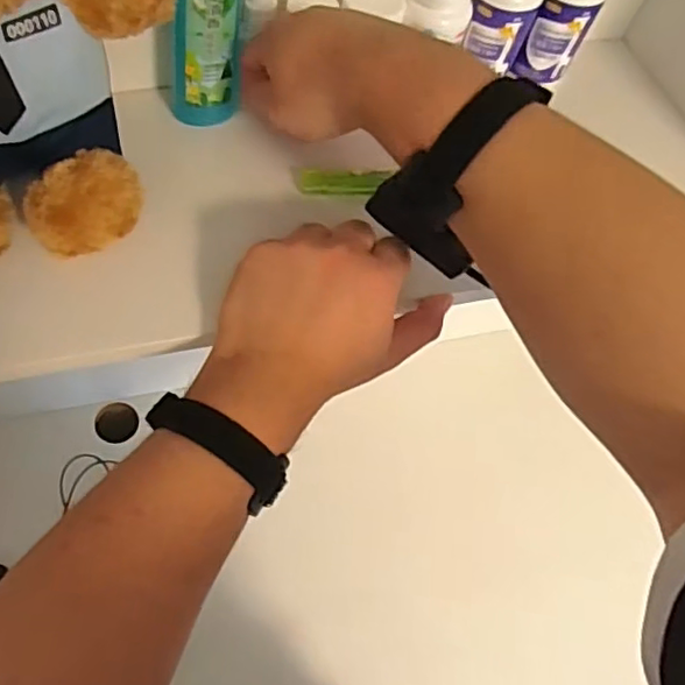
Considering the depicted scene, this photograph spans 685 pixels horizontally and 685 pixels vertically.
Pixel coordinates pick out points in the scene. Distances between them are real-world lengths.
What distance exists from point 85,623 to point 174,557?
0.047m

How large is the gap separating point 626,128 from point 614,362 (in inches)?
13.98

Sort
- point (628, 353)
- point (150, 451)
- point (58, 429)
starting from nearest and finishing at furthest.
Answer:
1. point (628, 353)
2. point (150, 451)
3. point (58, 429)

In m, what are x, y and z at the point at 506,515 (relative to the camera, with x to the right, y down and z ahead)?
(0.185, 0.204, 0.862)

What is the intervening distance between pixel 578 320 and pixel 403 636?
1.974ft

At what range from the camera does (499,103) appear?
0.341m

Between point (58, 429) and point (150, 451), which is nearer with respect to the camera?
point (150, 451)

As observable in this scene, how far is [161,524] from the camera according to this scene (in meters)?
0.310

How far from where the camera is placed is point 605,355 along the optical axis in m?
0.314

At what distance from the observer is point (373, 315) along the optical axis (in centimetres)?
39.1

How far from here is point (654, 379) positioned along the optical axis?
0.988 ft

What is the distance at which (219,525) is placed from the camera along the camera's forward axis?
1.091 feet

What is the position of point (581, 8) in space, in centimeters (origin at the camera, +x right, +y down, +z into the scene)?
(16.4, -23.7, 51.1)

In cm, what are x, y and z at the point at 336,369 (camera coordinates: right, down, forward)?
(-0.6, 1.5, 38.5)

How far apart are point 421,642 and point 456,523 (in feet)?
0.458

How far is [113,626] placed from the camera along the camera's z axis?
288 millimetres

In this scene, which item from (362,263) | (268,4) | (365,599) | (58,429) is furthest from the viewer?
(58,429)

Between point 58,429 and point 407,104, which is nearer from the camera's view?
point 407,104

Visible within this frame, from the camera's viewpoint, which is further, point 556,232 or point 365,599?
point 365,599

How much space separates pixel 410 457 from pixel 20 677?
607 mm

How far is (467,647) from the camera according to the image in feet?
2.737

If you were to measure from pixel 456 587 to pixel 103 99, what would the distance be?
677mm

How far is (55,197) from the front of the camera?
36.8 centimetres
